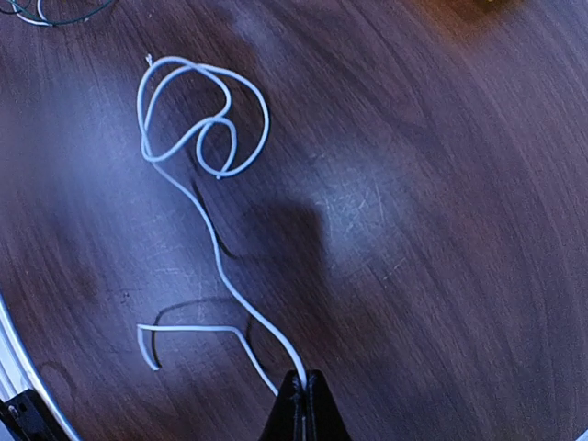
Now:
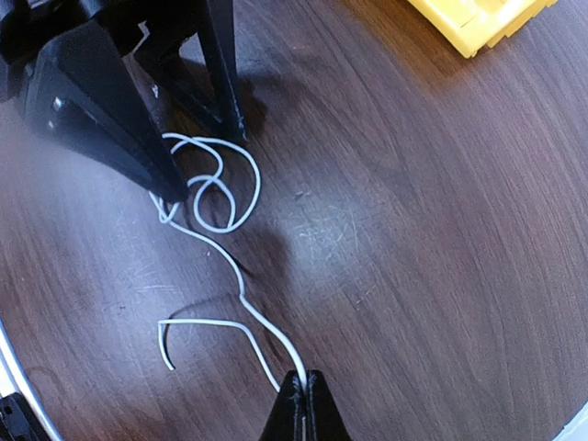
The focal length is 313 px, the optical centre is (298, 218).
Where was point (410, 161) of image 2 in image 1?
[436, 115]
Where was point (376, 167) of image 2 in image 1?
[398, 123]
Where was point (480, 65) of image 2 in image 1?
[503, 12]
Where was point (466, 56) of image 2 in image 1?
[488, 1]
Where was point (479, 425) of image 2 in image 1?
[517, 412]
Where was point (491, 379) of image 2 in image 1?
[532, 361]
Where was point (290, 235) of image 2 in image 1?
[305, 204]
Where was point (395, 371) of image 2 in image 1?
[428, 355]
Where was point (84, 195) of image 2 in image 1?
[80, 178]
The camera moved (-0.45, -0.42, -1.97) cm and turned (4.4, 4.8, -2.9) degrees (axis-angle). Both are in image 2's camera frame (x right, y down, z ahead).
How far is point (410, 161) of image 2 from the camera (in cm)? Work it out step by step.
Same point in image 1: (436, 115)
Lens distortion: too large to triangulate
Estimated depth ≈ 16.4 cm
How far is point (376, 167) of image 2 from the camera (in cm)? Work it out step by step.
Same point in image 1: (398, 123)
Lens distortion: too large to triangulate
Estimated depth ≈ 16.2 cm
